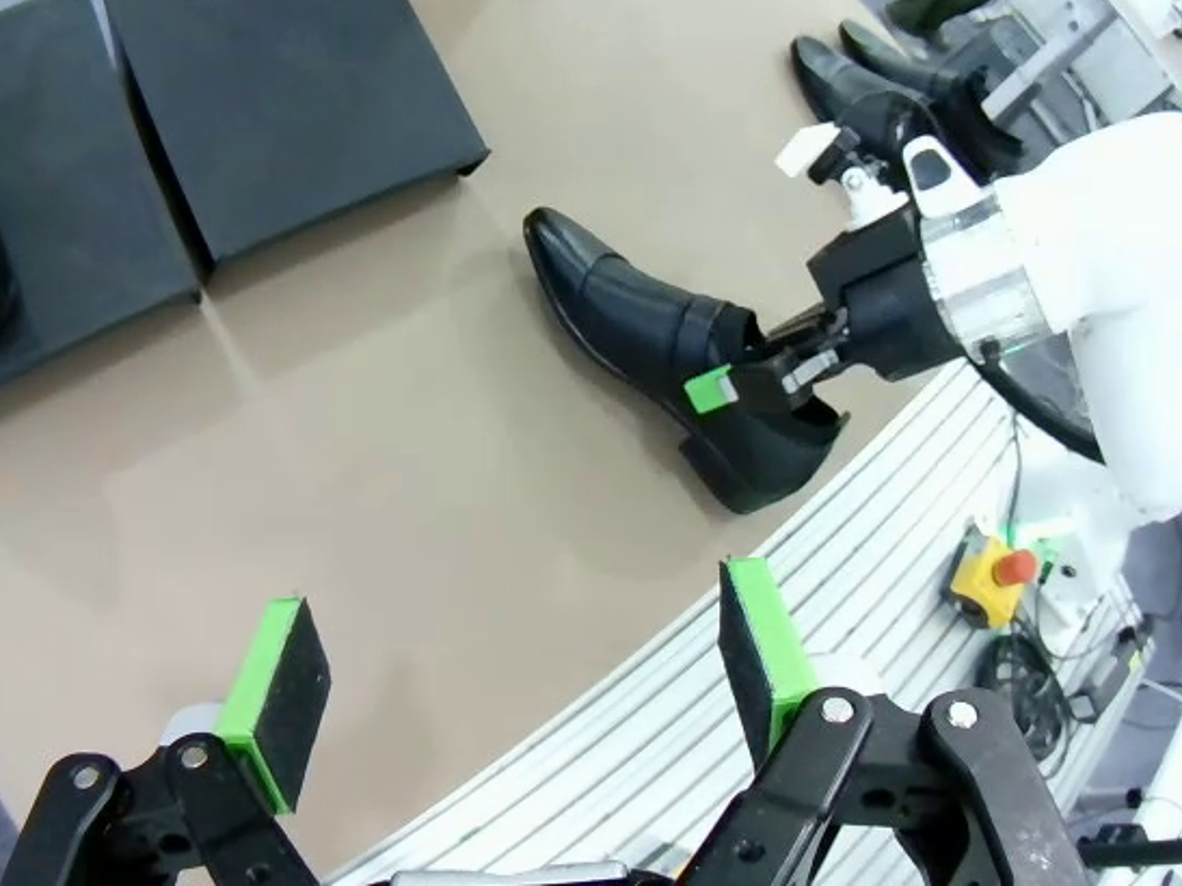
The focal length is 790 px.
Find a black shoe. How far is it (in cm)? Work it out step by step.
Location: (657, 333)
Opposite edges: (563, 214), (804, 482)
Size in pixels = √((804 - 563)² + (482 - 214)²) = 360 px
Physical size ≈ 25.3 cm
Distance from the camera = focal length × physical size / size in pixels = 790 × 25.3 / 360 = 55.5 cm
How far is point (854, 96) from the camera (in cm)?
74.3
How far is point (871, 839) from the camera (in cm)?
63.6
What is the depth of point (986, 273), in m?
0.33
